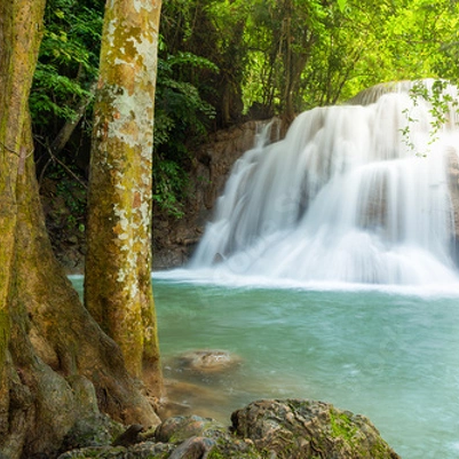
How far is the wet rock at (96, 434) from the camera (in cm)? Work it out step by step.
Endpoints: (64, 438), (124, 429)
Physical span ~ 27.9 cm
Span in the image = sqrt((124 - 64)**2 + (438 - 429)**2) = 61 px
Focal length ~ 520 px
Depth = focal length * physical span / span in the image = 520 * 27.9 / 61 = 237.8 cm
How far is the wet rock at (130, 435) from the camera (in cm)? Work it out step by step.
Endpoints: (115, 445), (141, 425)
Physical span ~ 14.5 cm
Span in the image = sqrt((141 - 115)**2 + (445 - 425)**2) = 33 px
Depth = focal length * physical span / span in the image = 520 * 14.5 / 33 = 228.5 cm
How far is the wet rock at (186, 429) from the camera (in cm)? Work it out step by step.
Endpoints: (154, 435), (226, 428)
Physical span ~ 30.2 cm
Span in the image = sqrt((226 - 154)**2 + (435 - 428)**2) = 72 px
Depth = focal length * physical span / span in the image = 520 * 30.2 / 72 = 218.1 cm
